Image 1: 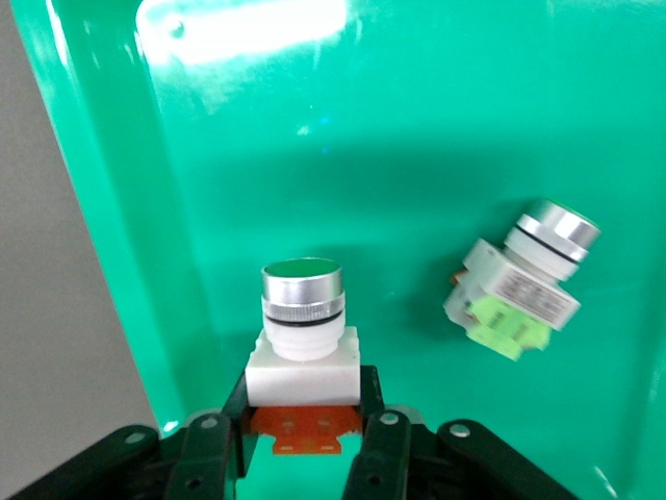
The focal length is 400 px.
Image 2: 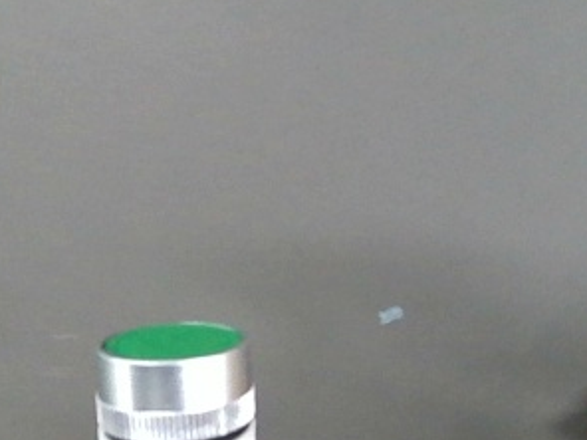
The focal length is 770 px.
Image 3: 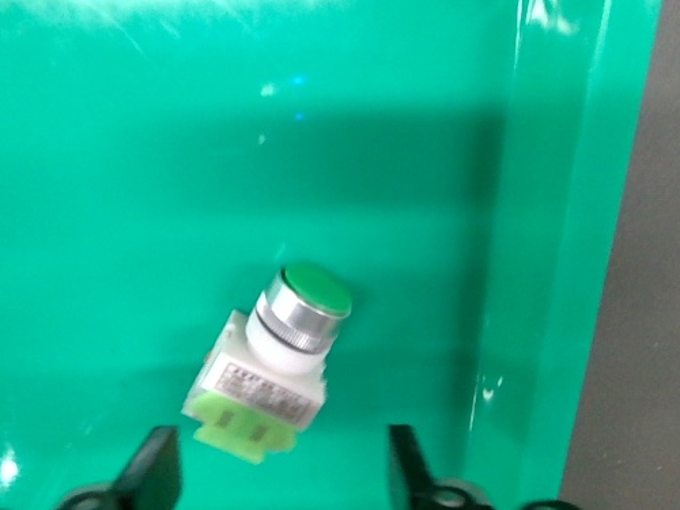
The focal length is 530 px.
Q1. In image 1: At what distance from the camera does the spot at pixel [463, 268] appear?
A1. It's roughly 7.2 inches from the lens.

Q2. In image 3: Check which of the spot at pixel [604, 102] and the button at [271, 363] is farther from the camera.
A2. The button at [271, 363] is further.

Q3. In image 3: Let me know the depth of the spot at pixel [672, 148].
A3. I'd estimate 6.7 inches.

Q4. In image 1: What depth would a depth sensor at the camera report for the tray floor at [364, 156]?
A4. The tray floor at [364, 156] sits about 6.5 inches away.

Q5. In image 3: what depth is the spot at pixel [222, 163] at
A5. It's 6.4 inches away.

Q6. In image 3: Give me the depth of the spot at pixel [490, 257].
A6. About 7.0 inches.

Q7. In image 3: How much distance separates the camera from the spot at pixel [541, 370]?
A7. Close to 6.4 inches.

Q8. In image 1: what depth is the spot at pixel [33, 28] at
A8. Depth: 4.9 inches.

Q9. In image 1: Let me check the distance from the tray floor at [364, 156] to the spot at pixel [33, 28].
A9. About 4.6 inches apart.

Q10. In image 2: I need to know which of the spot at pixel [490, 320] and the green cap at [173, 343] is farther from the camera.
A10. It's the spot at pixel [490, 320].

